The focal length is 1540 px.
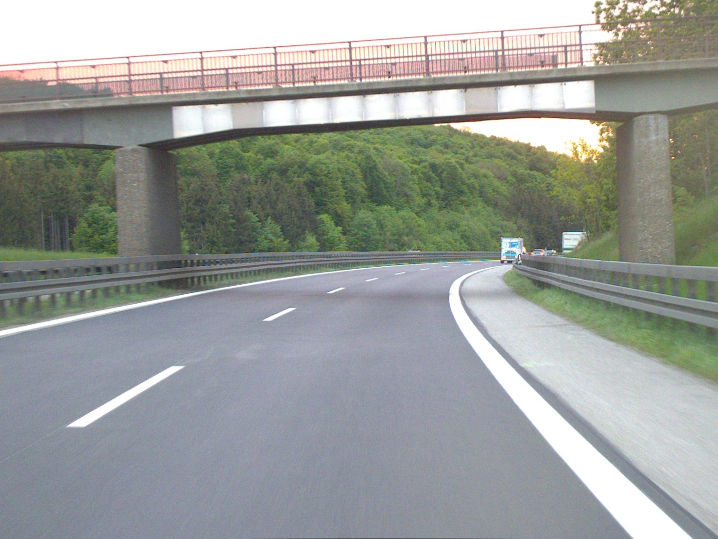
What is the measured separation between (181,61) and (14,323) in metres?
19.0

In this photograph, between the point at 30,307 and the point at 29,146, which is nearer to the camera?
the point at 30,307

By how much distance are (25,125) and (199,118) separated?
216 inches

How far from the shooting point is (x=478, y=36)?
4480 cm

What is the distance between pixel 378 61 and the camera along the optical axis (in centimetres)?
4534

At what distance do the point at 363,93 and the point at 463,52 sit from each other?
10.5 ft

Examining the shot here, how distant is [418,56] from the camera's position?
45.2 metres

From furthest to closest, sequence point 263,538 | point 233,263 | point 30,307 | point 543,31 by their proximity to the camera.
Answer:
point 233,263 → point 543,31 → point 30,307 → point 263,538

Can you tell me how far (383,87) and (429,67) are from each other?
1.49m

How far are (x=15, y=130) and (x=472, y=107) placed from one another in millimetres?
14051

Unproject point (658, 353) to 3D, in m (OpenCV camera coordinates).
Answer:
(4.15, 1.15, 21.31)

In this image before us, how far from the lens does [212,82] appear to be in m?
46.1

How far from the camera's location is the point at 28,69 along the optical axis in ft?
154

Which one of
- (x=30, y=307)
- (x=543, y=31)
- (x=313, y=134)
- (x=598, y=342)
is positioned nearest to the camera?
(x=598, y=342)

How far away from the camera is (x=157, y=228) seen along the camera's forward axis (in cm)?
4634

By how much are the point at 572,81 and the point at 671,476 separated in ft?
116

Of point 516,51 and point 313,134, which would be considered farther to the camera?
point 313,134

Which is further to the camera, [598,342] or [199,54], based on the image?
[199,54]

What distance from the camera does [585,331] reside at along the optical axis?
27.0m

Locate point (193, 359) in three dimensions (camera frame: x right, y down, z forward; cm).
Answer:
(-219, 117, 2032)

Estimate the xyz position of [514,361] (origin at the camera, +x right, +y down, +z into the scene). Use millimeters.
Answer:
(2050, 1209, 20243)

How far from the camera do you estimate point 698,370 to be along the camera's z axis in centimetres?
1828

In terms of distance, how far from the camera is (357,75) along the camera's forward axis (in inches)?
1790
